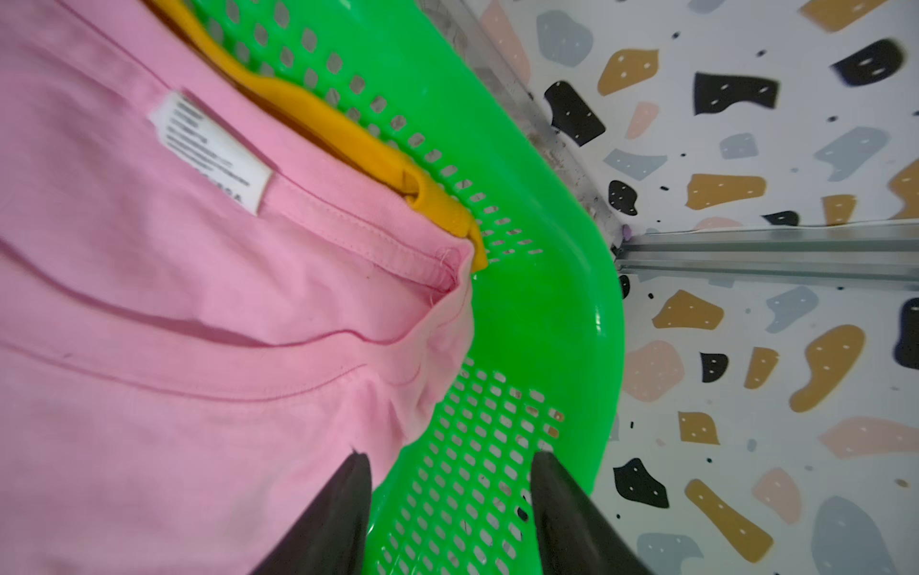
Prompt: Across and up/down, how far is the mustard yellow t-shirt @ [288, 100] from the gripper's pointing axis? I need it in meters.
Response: 0.051 m to the left; 0.091 m up.

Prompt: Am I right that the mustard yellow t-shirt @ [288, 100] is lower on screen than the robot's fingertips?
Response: No.

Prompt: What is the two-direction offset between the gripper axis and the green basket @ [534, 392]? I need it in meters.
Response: 0.041 m to the right; 0.033 m down.

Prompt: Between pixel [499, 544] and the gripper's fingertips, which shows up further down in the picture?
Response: Pixel [499, 544].

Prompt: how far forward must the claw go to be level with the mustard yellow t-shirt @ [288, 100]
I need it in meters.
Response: 0.048 m.

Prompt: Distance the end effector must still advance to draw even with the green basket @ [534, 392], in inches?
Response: 2.5 in.

